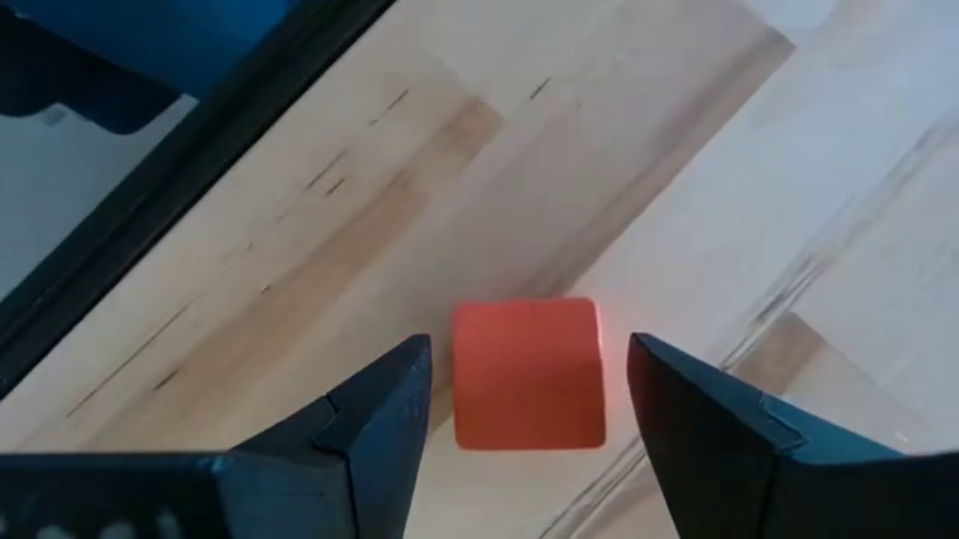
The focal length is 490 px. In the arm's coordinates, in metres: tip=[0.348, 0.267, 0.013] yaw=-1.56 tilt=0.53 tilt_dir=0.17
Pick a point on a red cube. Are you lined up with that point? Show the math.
Red cube: pixel (528, 372)
Spot straight below the gripper: (535, 353)
Offset right in the picture ≈ -0.002 m
Offset up in the picture ≈ -0.004 m
Picture right, in the arm's axes = (cos(yaw), sin(yaw)) = (cos(-1.56), sin(-1.56)) = (0.011, -1.000)
Picture up, in the arm's axes = (-sin(yaw), cos(yaw)) = (1.000, 0.011)
Move = offset right * picture right + offset up * picture up = -0.002 * (0.011, -1.000) + (-0.004) * (1.000, 0.011) = (-0.004, 0.002) m
Goal = tip + move = (0.348, 0.267) + (-0.004, 0.002) = (0.344, 0.269) m
Length of the move = sqrt((-0.004)^2 + 0.002^2) = 0.004 m
Lined up (within 0.02 m)? 0.004 < 0.02, so yes
